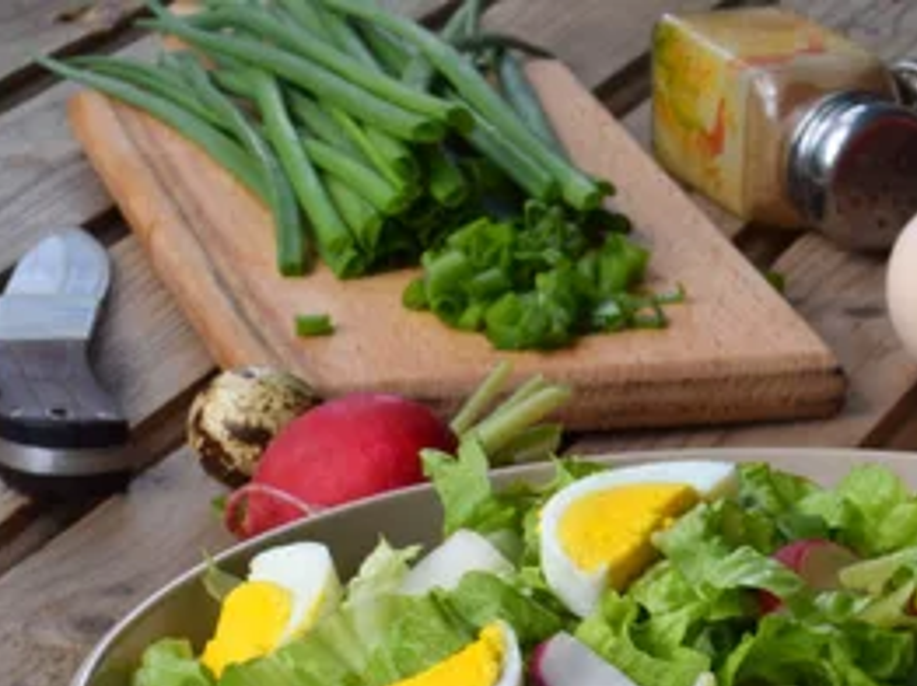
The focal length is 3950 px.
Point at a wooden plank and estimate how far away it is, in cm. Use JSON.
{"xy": [442, 358], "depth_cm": 95.1}
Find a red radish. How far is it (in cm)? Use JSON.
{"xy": [337, 460], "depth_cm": 84.1}
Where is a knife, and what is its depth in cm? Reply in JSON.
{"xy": [54, 372], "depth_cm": 91.5}
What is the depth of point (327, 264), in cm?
100.0
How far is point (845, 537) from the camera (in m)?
0.760
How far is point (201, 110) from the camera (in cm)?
107.3
